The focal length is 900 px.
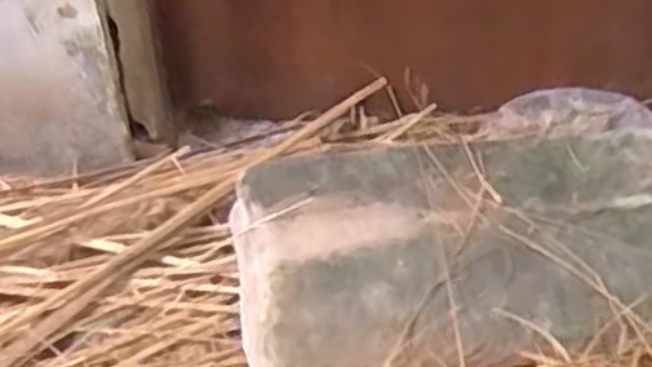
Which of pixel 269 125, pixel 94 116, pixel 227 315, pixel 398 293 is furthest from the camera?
pixel 269 125

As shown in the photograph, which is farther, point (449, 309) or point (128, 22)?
point (128, 22)

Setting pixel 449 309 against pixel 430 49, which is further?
pixel 430 49

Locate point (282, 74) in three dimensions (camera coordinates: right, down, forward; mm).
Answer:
(-67, -166, 1361)

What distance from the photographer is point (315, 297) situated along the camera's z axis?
3.314 feet

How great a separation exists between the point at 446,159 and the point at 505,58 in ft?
0.70

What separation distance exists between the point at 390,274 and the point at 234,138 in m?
0.46

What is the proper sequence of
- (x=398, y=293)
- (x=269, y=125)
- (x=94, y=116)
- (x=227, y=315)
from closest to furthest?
(x=398, y=293)
(x=227, y=315)
(x=94, y=116)
(x=269, y=125)

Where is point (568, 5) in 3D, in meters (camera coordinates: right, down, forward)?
(0.328, -0.242, 1.254)

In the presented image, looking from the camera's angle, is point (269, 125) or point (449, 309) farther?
point (269, 125)

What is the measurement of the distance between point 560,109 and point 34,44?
0.76m

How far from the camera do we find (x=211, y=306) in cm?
113.2

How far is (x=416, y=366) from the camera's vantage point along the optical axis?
1013 millimetres

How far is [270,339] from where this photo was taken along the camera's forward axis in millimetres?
1000

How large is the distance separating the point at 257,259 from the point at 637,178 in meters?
0.50

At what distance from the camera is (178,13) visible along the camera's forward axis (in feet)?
4.38

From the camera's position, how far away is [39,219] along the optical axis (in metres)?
1.23

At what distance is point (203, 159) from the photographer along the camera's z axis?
1299mm

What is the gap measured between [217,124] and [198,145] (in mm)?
83

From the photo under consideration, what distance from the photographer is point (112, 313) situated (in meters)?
1.12

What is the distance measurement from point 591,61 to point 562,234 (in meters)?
0.34

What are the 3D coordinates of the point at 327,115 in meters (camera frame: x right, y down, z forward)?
(0.001, -0.102, 1.361)

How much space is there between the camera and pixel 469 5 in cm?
125.7
